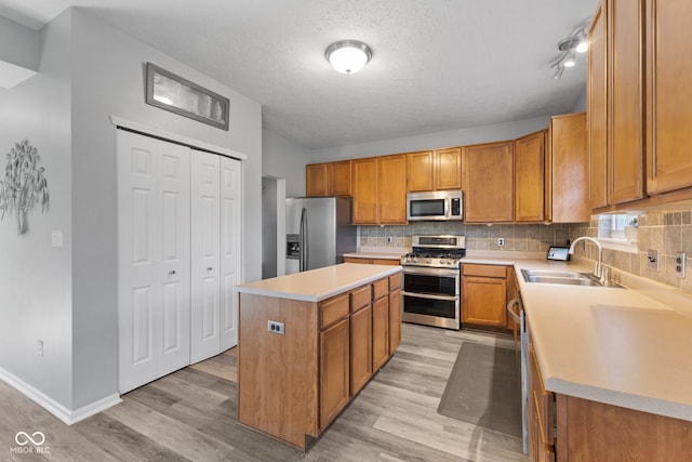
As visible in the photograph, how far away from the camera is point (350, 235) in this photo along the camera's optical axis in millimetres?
4879

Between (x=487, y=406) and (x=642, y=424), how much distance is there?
1.72 m

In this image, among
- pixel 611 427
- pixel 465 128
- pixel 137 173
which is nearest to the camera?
pixel 611 427

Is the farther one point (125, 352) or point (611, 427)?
point (125, 352)

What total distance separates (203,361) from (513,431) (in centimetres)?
258

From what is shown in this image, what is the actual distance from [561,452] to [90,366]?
8.69ft

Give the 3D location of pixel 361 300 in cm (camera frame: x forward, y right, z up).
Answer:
(222, 12, -51)

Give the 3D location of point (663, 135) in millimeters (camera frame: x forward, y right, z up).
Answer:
(853, 898, 269)

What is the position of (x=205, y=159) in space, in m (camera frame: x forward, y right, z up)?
(2.86, -1.33, 0.68)

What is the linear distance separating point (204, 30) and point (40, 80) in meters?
1.23

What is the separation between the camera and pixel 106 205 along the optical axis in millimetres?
2135

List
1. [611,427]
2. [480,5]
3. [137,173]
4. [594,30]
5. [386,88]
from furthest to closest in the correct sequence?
1. [386,88]
2. [137,173]
3. [480,5]
4. [594,30]
5. [611,427]

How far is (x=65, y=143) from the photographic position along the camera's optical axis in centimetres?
201

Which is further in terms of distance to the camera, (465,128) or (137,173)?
(465,128)

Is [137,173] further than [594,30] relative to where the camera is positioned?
Yes

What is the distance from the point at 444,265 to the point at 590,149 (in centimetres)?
239

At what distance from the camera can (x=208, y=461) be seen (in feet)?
5.37

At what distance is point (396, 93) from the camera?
318 cm

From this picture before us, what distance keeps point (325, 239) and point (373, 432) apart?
279 centimetres

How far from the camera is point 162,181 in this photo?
2494mm

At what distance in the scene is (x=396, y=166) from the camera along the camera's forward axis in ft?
14.7

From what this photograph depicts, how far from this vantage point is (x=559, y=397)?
0.75 meters

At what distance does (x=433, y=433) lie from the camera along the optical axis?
1.87m
